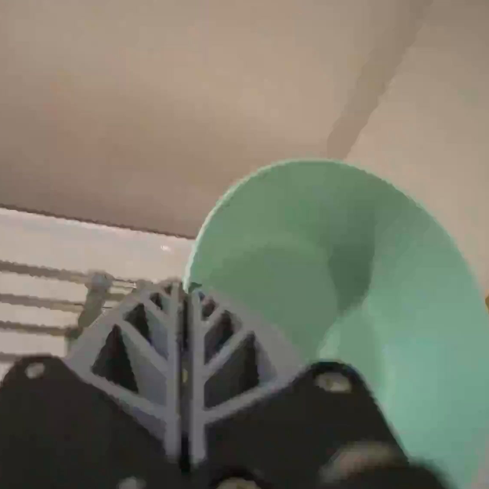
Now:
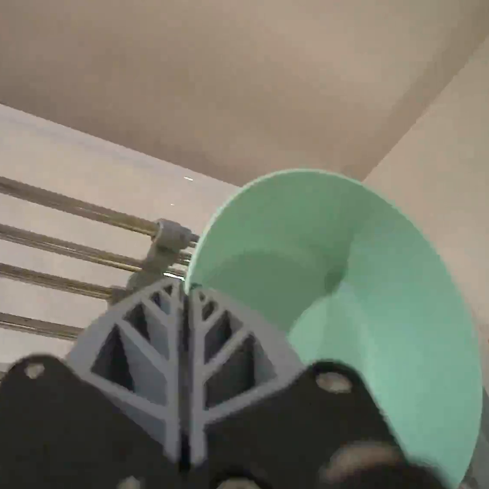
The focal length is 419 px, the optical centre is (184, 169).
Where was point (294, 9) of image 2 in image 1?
[217, 75]
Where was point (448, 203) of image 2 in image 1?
hidden
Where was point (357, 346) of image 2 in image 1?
hidden
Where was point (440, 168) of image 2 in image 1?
hidden
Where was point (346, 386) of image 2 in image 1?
on the gripper
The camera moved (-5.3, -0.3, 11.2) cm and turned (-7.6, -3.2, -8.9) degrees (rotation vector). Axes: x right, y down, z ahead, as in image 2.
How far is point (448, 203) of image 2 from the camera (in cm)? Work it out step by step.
In image 1: hidden, so can't triangulate
Depth: about 104.9 cm
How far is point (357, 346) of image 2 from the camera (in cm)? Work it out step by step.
In image 1: hidden, so can't triangulate
Depth: about 19.6 cm
